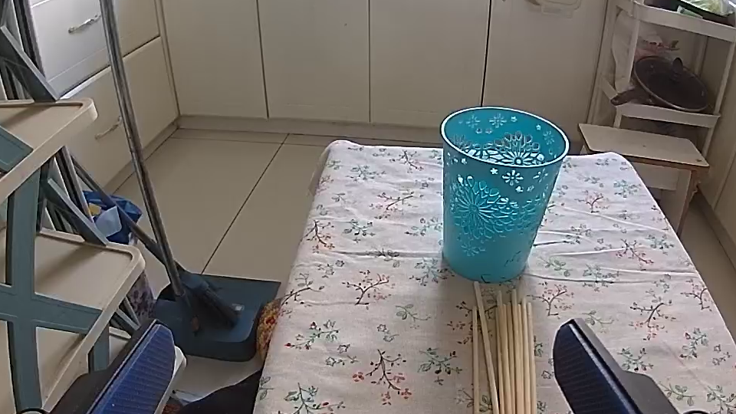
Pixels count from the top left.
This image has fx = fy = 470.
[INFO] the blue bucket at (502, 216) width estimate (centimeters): 10.8
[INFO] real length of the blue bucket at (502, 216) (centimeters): 19.3
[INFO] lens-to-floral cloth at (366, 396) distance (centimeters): 38.1
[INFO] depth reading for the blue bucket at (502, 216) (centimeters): 44.3
